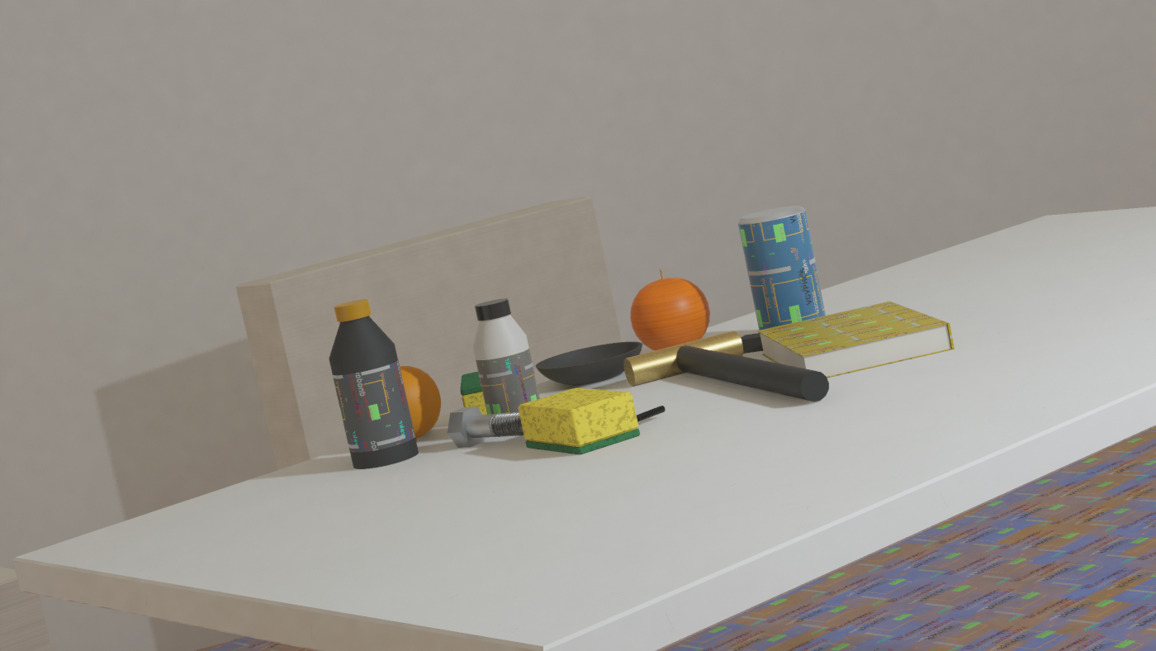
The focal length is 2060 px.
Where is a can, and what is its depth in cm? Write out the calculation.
Location: (781, 266)
Endpoints: (748, 272), (814, 260)
Span in the image = sqrt((814 - 748)^2 + (272 - 260)^2) = 67 px
True span: about 6.4 cm
Depth = focal length * true span / span in the image = 2060 * 6.4 / 67 = 196.8 cm
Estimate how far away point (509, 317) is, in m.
1.796
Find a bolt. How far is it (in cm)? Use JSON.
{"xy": [481, 426], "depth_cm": 175.5}
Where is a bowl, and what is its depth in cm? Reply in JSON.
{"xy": [589, 363], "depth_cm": 193.8}
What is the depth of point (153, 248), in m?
4.455
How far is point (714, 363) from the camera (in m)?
1.817
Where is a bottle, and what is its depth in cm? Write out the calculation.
Location: (370, 390)
Endpoints: (350, 302), (387, 465)
Span in the image = sqrt((387 - 350)^2 + (465 - 302)^2) = 167 px
True span: about 14.3 cm
Depth = focal length * true span / span in the image = 2060 * 14.3 / 167 = 176.4 cm
